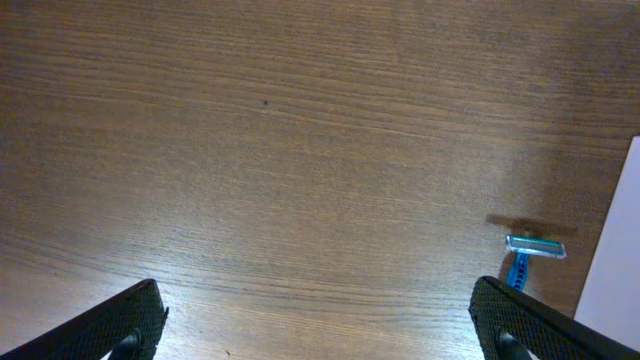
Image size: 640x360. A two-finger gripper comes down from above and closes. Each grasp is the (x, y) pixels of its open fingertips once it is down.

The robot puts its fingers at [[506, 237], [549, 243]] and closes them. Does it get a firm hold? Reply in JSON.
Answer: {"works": false, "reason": "too_narrow"}

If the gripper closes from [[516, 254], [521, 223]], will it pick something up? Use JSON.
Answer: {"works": true}

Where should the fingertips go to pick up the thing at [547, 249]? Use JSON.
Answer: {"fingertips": [[521, 259], [533, 220]]}

